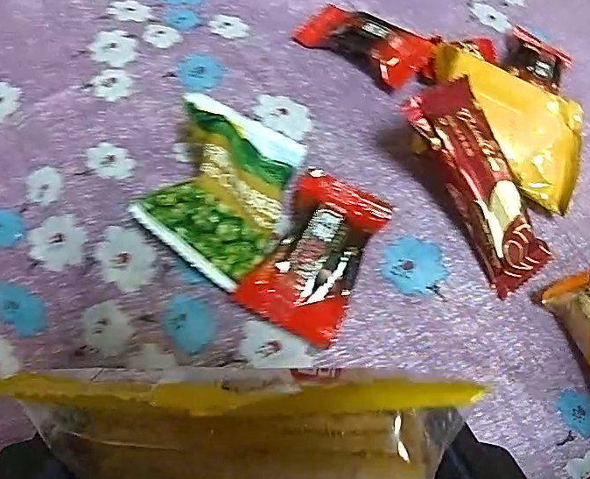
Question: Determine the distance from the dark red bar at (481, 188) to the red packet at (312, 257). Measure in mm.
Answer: approximately 71 mm

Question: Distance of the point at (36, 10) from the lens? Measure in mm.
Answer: approximately 259 mm

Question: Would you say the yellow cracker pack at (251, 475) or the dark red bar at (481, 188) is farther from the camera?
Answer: the dark red bar

